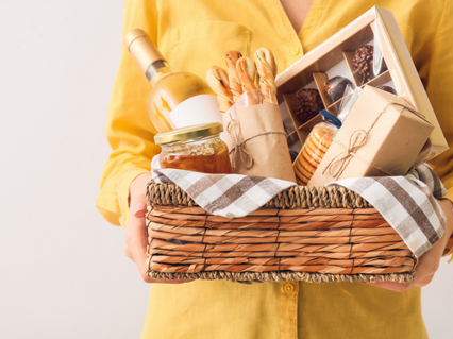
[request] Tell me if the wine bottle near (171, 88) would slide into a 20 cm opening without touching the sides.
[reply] yes
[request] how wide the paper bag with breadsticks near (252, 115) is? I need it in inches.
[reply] approximately 2.6 in
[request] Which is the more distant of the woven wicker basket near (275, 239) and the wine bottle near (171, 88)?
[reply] the wine bottle
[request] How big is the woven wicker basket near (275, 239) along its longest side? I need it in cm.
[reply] approximately 25.8 cm
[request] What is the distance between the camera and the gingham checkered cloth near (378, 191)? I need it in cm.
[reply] approximately 51.2 cm
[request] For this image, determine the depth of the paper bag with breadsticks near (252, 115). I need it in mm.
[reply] approximately 612 mm
